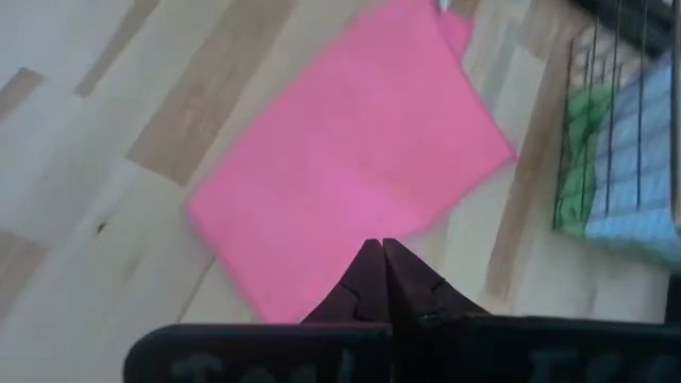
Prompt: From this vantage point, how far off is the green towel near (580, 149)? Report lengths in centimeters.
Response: Approx. 34.6 centimeters.

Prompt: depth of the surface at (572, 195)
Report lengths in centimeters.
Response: Approx. 33.0 centimeters.

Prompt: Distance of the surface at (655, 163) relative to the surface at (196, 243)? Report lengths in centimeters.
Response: Approx. 34.4 centimeters.

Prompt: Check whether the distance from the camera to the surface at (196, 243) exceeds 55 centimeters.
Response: No.

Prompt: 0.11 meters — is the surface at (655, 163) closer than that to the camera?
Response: No.

